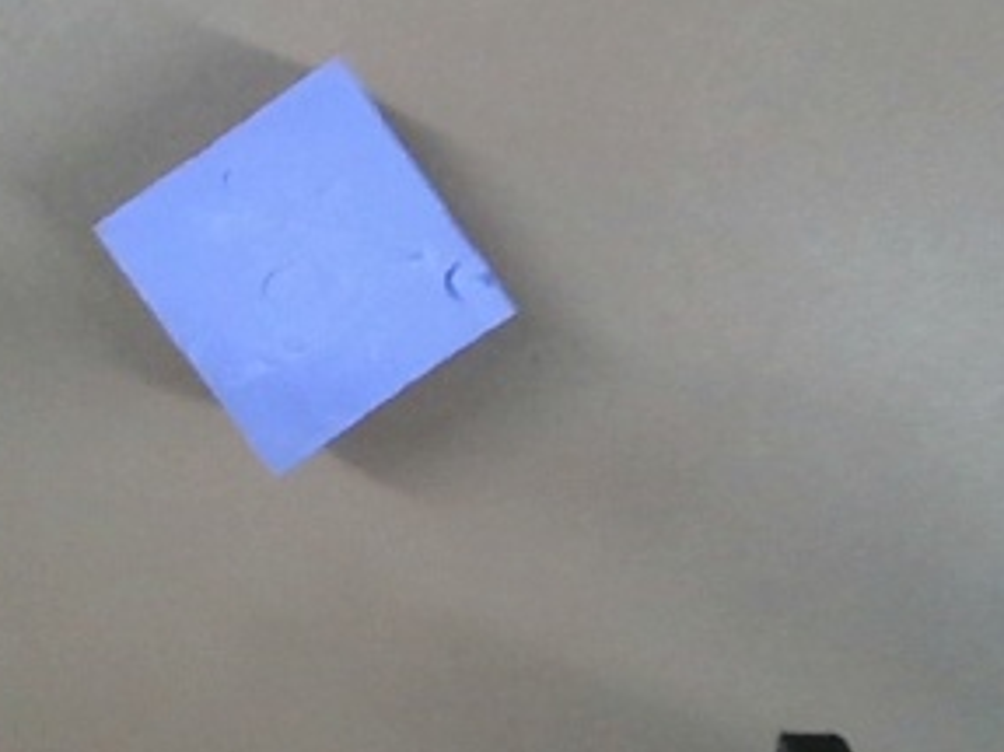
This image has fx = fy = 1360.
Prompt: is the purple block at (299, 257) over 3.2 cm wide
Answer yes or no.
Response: Yes.

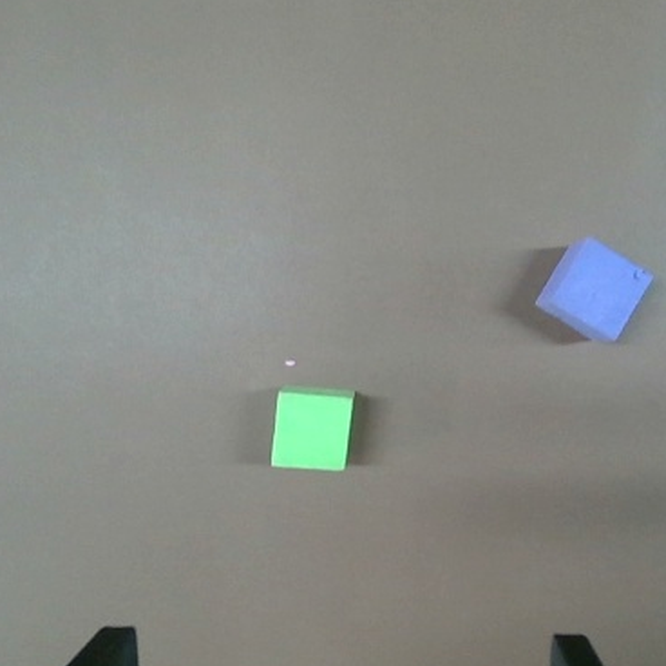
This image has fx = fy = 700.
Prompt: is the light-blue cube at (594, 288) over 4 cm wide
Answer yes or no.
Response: Yes.

